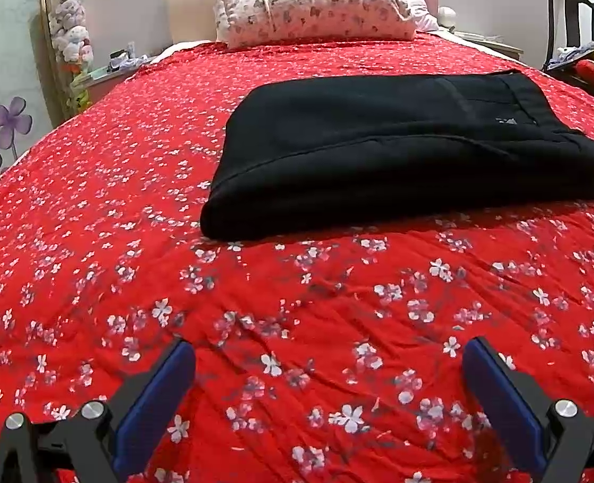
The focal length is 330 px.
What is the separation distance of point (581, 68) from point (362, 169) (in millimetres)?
1680

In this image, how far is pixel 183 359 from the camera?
0.105 metres

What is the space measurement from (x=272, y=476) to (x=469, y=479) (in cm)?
6.8

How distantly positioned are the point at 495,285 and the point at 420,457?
0.289ft

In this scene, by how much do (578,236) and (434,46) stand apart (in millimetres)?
1085

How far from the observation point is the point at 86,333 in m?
0.137

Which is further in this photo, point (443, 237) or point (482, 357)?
point (443, 237)

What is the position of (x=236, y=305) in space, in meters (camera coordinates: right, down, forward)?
(-0.027, 0.027, 0.139)

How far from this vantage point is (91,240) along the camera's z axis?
0.655 ft

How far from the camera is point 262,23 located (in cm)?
96.8

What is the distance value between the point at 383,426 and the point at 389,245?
0.287ft

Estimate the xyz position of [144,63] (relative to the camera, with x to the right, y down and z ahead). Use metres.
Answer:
(-0.778, -0.880, 1.323)

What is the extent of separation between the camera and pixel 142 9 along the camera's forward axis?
1.411m

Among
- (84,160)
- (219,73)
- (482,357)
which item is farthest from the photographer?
(219,73)

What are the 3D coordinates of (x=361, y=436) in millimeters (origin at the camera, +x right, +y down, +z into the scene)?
(21, 66, 95)

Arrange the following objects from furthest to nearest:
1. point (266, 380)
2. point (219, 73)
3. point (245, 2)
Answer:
point (245, 2) > point (219, 73) > point (266, 380)

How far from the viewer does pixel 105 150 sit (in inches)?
15.42

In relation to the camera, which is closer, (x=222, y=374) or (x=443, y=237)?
(x=222, y=374)

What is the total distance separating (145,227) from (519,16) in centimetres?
237.0

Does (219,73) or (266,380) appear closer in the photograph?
(266,380)

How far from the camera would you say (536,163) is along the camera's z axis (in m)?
0.167

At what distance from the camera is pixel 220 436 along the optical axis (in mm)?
101

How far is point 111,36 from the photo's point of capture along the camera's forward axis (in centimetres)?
147.4
